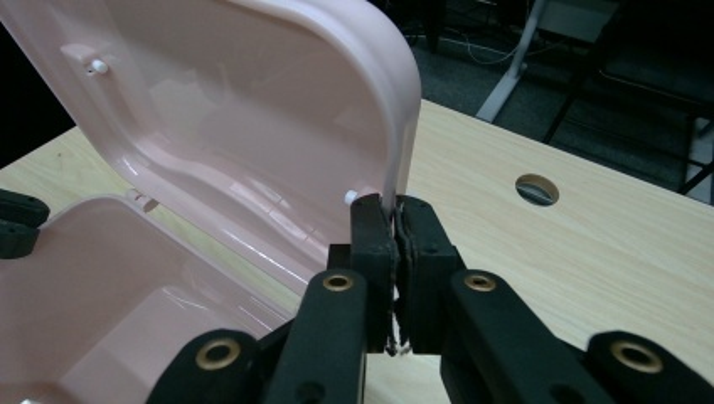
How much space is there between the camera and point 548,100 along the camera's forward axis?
60.97 inches

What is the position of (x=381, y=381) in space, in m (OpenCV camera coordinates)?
(0.021, 0.144, 0.294)

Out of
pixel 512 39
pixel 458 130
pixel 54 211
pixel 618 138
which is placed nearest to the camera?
pixel 54 211

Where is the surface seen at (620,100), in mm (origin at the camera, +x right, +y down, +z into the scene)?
(1132, -439, 1547)

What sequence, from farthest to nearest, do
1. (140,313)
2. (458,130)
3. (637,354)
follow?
(458,130)
(140,313)
(637,354)

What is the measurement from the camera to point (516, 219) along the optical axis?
39.6 centimetres

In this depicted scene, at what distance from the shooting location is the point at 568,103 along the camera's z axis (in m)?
1.136

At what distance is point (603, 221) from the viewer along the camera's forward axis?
39.7 centimetres

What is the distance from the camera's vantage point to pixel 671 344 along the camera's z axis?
0.316 meters

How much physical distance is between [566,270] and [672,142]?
4.840ft

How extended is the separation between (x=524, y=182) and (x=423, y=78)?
51.87 inches

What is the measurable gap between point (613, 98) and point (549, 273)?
5.222 feet

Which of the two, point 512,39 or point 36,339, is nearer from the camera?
point 36,339

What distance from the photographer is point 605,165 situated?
4.282 ft

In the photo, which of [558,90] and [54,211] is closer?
[54,211]

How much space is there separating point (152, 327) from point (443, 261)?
324 mm

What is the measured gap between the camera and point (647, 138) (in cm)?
140.2

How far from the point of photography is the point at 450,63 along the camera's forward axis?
5.649 feet

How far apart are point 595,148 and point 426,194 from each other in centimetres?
126.5

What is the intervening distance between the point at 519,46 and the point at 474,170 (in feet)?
4.345

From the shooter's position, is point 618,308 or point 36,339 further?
point 618,308

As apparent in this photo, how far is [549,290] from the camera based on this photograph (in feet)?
1.133

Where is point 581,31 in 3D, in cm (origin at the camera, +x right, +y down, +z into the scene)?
(85.1, -64.5, 136.1)
